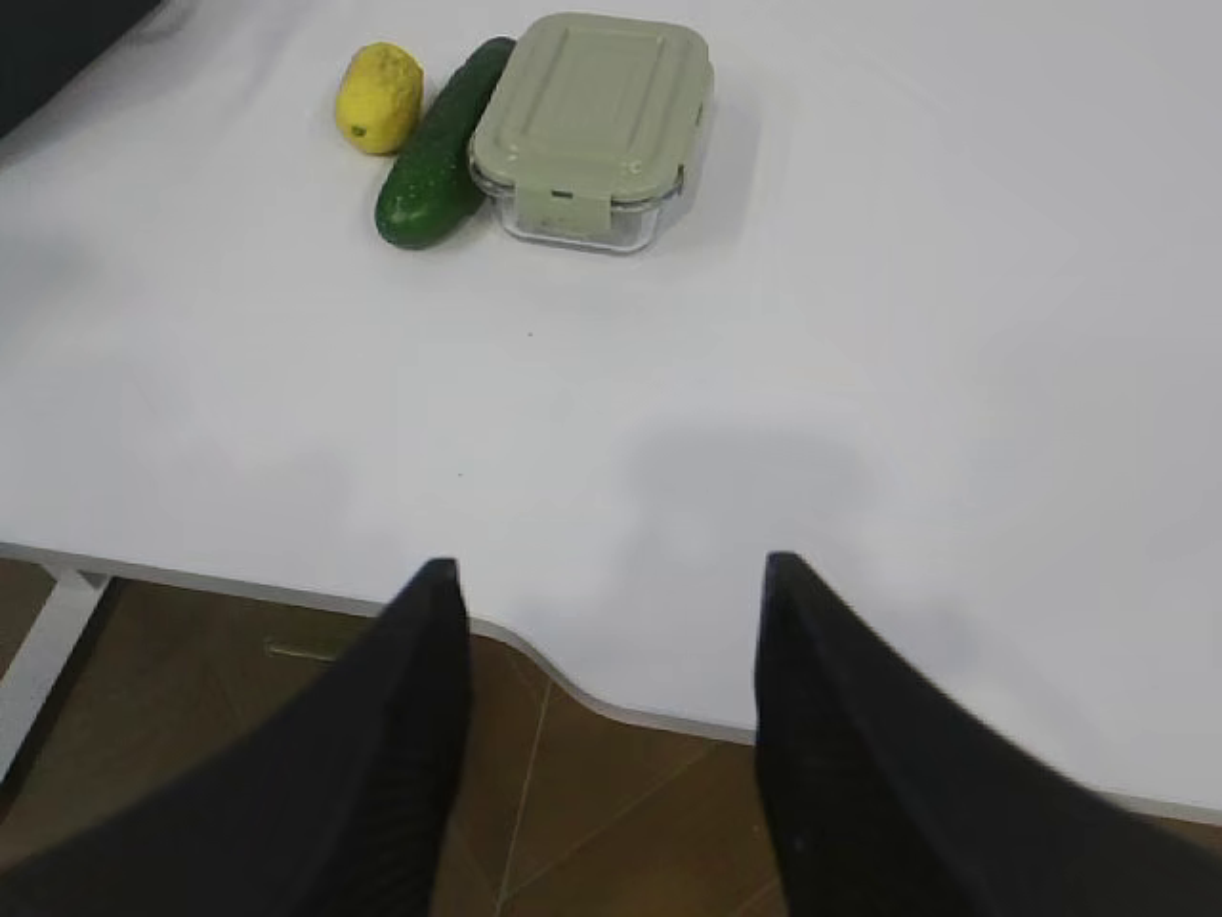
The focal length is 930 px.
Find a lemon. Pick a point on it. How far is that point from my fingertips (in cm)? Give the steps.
Where the fingertips would meet: at (606, 620), depth ~ 12.1 cm
Lemon: at (377, 96), depth ~ 49.8 cm
Forward = object depth - fingertip depth = 49.8 - 12.1 = 37.7 cm
Right of the fingertips ~ -12.5 cm
Down from the fingertips ~ -19.8 cm
Straight-line distance = sqrt(forward**2 + right**2 + down**2) = sqrt(37.7**2 + (-12.5)**2 + (-19.8)**2) = 44.4 cm
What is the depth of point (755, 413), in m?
0.423
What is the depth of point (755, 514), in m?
0.394
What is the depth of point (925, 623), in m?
0.365
